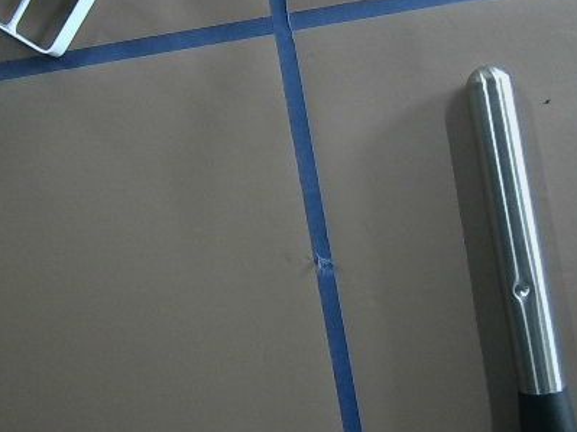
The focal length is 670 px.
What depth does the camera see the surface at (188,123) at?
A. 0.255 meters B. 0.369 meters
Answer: B
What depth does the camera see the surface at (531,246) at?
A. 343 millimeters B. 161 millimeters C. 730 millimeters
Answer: A
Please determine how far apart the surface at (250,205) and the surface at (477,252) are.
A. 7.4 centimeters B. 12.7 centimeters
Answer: B
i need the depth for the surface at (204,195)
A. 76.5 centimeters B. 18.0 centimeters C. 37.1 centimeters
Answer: C
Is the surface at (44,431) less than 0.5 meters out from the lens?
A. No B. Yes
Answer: B
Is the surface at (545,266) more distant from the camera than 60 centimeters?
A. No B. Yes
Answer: A
